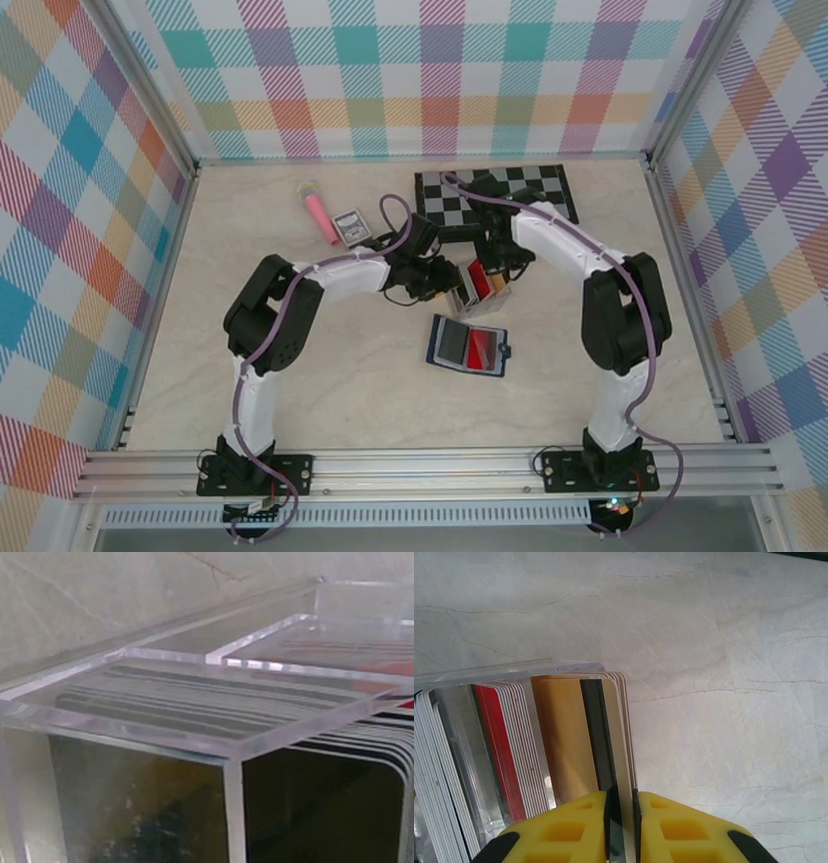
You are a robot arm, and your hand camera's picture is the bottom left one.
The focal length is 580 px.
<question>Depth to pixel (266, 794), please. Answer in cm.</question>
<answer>9.1 centimeters from the camera.</answer>
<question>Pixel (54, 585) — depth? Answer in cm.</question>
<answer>9.7 centimeters from the camera.</answer>
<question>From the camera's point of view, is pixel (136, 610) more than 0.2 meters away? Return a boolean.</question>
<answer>False</answer>
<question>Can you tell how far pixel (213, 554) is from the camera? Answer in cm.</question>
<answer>Estimated at 12.0 centimeters.</answer>
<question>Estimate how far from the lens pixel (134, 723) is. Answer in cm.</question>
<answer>The camera is 8.3 centimeters from pixel (134, 723).</answer>
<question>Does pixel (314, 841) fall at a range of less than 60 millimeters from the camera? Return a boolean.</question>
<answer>False</answer>
